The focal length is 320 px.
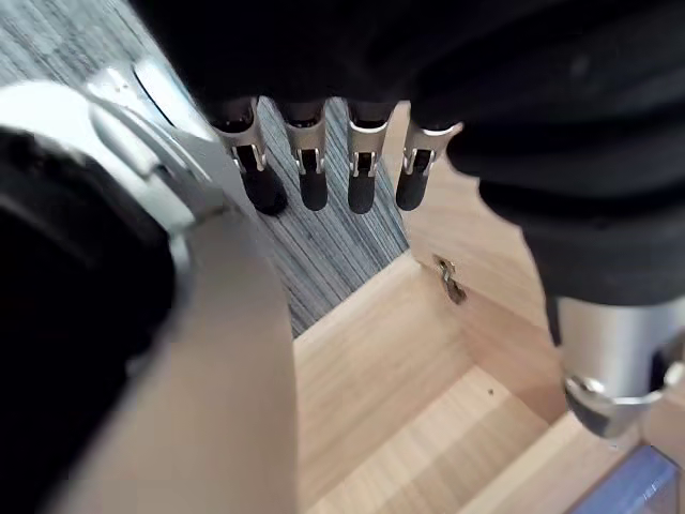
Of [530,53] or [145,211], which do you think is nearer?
[530,53]

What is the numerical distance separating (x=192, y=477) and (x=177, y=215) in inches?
2.90

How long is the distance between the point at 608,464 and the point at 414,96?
0.482 meters

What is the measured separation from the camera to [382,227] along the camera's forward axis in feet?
2.283

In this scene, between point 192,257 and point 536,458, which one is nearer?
point 192,257

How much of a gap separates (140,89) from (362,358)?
603mm

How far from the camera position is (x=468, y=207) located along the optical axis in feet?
1.409

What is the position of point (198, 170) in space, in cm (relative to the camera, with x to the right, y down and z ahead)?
(-6.3, -3.8, 13.2)

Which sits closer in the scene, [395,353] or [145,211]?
[145,211]

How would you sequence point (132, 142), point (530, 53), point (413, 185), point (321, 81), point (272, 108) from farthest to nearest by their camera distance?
point (272, 108), point (413, 185), point (132, 142), point (321, 81), point (530, 53)

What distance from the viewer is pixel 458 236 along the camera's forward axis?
489mm

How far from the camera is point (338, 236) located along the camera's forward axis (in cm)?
66.7

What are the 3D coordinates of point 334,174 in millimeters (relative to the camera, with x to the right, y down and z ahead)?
(-36, -177, 624)

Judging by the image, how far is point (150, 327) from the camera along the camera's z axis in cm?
8.3

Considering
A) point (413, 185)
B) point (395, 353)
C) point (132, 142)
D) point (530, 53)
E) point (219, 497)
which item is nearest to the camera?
point (530, 53)

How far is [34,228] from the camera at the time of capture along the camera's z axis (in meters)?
0.072

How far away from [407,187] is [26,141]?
123 mm

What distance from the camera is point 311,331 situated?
68.6 centimetres

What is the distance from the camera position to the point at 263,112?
1.799 feet

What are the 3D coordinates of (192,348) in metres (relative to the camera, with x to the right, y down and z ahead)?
(-0.043, 0.022, 0.087)

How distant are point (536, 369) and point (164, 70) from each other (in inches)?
29.22

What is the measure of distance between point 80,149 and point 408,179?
111 millimetres

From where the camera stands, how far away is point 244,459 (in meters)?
0.093
